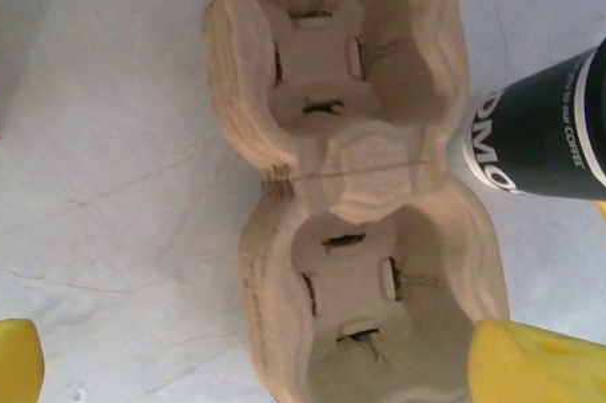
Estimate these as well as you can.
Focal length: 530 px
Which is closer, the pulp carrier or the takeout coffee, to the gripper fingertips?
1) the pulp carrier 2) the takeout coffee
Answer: 1) the pulp carrier
